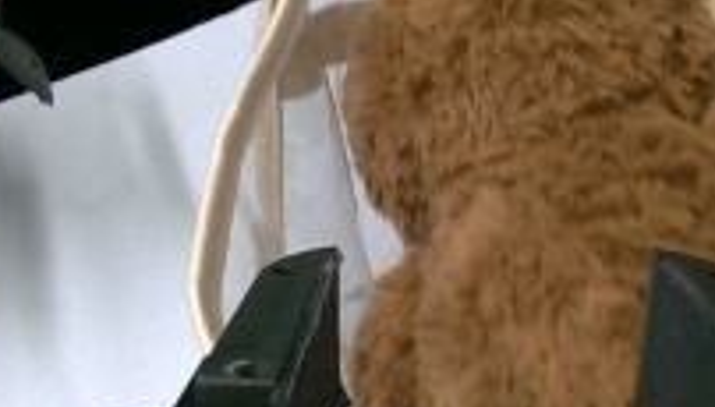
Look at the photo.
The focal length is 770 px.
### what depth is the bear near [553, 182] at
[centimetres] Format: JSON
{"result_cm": 20.2}

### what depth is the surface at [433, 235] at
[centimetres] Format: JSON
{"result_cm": 23.8}

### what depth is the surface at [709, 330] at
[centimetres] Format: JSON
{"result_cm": 8.0}

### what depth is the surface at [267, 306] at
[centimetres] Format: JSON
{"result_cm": 8.7}

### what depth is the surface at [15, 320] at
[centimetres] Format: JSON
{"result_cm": 43.7}

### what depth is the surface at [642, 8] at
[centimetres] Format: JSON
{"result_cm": 23.6}

